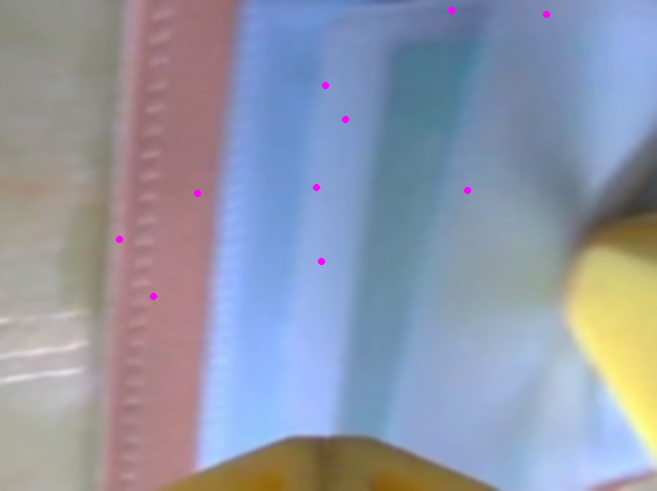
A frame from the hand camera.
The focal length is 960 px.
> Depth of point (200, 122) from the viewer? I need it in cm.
12
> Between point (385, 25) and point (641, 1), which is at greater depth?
point (641, 1)
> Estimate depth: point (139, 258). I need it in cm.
13
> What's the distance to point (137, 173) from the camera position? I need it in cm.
12
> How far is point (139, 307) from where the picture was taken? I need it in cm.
13
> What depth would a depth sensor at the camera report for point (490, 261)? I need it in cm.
15
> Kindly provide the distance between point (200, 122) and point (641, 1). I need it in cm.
8
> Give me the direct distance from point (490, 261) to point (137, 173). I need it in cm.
6
